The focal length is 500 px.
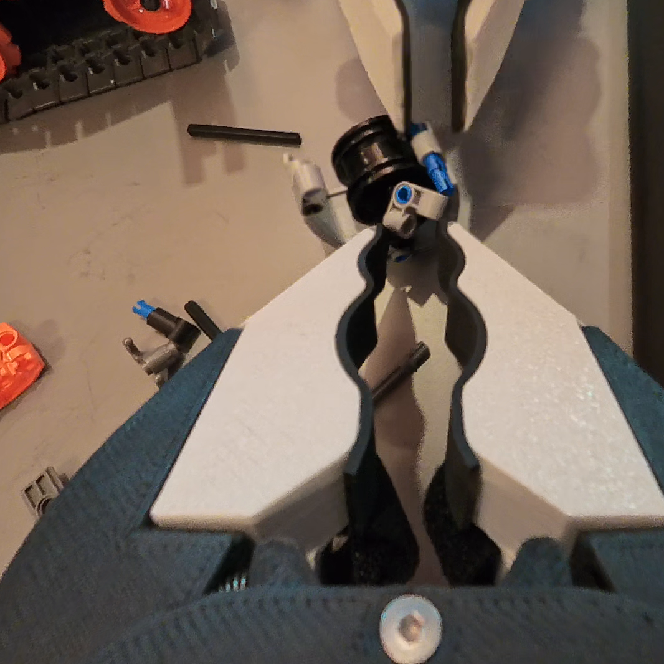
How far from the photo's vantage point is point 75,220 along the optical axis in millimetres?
214

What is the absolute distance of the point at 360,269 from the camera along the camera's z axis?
11.1 cm

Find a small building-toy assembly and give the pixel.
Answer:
(367, 166)

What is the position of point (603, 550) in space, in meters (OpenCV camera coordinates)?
(0.033, 0.026, 0.057)

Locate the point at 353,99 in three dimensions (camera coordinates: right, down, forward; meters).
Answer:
(0.011, -0.096, 0.197)

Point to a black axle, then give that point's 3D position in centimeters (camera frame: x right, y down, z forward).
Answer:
(244,134), at (-3.2, -7.9, 20.1)

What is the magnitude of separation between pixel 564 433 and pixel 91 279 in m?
0.184

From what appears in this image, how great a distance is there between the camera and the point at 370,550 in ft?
0.504

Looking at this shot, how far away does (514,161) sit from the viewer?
17.3 cm

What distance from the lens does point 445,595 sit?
53 millimetres

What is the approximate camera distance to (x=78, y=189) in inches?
8.57

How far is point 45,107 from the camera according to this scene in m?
0.231

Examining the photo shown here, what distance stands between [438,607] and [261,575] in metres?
0.021

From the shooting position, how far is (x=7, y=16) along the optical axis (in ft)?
0.777
